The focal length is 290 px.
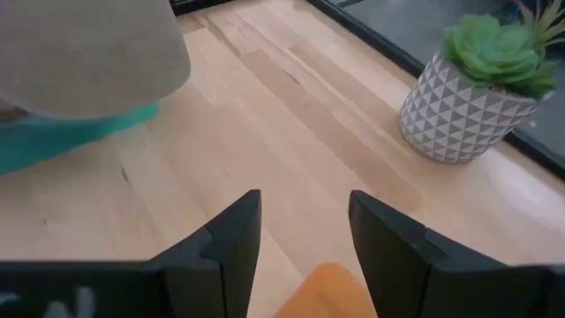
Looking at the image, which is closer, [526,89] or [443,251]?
[443,251]

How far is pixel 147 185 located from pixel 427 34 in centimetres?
260.4

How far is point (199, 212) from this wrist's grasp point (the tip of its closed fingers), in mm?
249

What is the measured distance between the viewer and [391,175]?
388 millimetres

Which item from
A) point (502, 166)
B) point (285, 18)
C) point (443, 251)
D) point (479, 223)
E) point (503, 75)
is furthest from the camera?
point (285, 18)

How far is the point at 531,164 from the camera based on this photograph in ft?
1.39

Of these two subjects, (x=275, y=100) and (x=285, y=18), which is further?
(x=285, y=18)

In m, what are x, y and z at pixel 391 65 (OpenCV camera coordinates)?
(0.203, -0.168, 0.527)

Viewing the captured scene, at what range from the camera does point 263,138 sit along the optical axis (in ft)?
1.32

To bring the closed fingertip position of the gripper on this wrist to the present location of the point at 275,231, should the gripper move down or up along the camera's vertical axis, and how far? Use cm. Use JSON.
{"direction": "down", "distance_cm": 6.8}

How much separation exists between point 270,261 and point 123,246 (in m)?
0.16

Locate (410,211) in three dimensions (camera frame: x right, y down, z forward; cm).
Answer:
(16.2, 7.0, 35.9)

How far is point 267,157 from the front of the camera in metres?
0.38

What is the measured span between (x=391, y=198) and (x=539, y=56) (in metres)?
0.22

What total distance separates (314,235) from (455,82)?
238 mm

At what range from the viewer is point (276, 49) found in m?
0.52

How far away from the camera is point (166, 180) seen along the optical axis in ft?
1.14

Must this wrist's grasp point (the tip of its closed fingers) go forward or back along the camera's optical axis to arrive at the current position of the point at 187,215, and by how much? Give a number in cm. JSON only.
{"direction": "forward", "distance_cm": 21.7}

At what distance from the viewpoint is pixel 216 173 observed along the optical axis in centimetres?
36.2

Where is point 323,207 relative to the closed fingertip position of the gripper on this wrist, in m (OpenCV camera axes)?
(0.041, 0.044, 0.242)

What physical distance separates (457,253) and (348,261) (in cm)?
27.3

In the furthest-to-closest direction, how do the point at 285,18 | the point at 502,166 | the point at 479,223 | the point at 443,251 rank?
the point at 285,18 > the point at 502,166 > the point at 479,223 > the point at 443,251

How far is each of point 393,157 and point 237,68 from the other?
287 millimetres

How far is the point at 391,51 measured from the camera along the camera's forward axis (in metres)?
0.53

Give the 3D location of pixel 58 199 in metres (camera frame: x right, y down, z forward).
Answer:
(-0.253, 0.049, 0.321)

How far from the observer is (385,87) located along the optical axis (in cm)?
49.0

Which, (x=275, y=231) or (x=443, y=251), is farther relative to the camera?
(x=275, y=231)
